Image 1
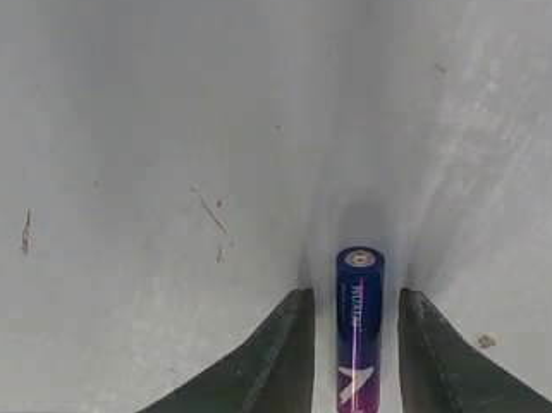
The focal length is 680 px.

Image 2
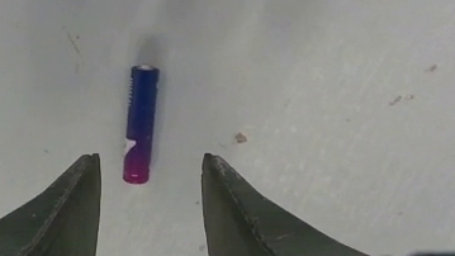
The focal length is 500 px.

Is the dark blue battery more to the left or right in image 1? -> Right.
